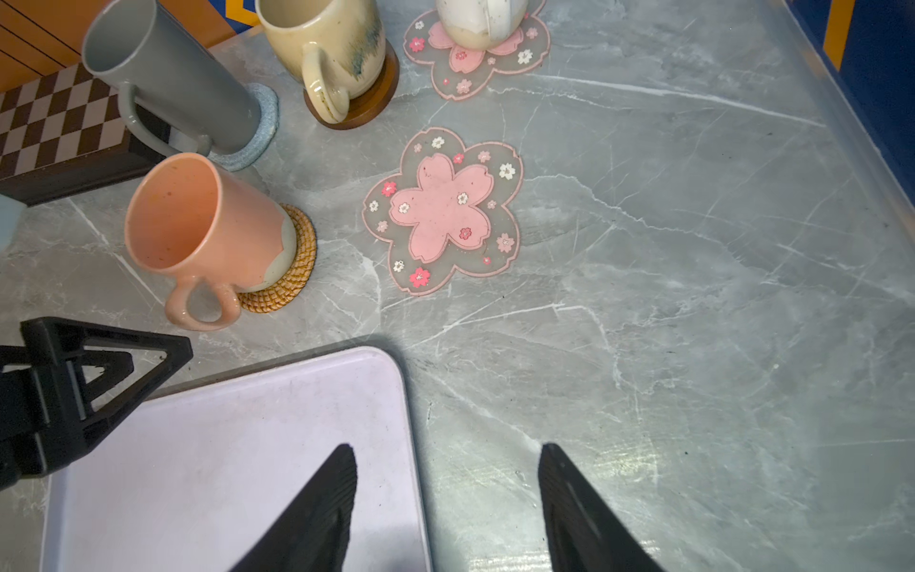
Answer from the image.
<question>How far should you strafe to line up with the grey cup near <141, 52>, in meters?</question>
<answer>0.252 to the left</answer>
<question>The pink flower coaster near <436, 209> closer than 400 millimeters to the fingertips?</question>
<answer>yep</answer>
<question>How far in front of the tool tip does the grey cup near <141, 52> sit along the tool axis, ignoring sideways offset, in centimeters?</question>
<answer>24.5</answer>
